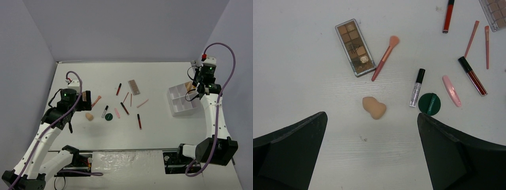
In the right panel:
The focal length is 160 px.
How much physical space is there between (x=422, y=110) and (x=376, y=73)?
136 millimetres

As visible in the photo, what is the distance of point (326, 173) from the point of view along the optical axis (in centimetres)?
34.2

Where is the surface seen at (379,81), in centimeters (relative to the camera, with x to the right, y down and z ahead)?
(0.4, -3.6, 35.6)

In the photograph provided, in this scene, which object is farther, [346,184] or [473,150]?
[346,184]

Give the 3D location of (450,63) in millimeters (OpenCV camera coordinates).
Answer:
(170, -80, 360)

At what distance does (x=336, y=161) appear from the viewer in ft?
1.13

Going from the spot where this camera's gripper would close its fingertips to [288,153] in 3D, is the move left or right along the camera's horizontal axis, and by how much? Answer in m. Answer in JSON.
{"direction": "left", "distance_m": 0.045}

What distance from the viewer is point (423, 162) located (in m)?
0.34

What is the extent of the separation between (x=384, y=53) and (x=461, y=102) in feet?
0.70

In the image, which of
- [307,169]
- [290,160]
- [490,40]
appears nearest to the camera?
[290,160]

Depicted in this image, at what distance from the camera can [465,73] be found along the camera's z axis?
35.8 cm

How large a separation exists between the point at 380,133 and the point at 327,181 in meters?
0.16

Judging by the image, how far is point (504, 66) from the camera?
360 mm

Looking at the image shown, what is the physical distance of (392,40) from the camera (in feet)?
1.17

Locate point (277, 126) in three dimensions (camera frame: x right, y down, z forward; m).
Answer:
(-0.229, 0.067, 0.349)

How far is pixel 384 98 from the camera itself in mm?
354

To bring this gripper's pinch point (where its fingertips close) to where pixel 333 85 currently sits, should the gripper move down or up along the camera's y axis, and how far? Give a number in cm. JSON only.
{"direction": "up", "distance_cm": 4.6}

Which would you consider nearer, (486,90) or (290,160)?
(290,160)

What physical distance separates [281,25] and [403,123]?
36.9 cm

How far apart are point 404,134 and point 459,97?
15.2cm

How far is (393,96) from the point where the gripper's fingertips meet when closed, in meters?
0.21

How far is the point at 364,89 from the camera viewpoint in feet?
1.16

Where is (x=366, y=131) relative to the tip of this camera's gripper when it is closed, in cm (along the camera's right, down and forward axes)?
(-1.9, 6.1, 19.9)

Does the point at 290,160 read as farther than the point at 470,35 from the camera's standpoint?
No

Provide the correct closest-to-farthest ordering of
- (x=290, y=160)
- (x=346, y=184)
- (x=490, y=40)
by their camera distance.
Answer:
(x=290, y=160) < (x=346, y=184) < (x=490, y=40)

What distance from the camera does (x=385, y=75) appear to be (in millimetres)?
357

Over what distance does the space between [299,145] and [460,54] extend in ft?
1.25
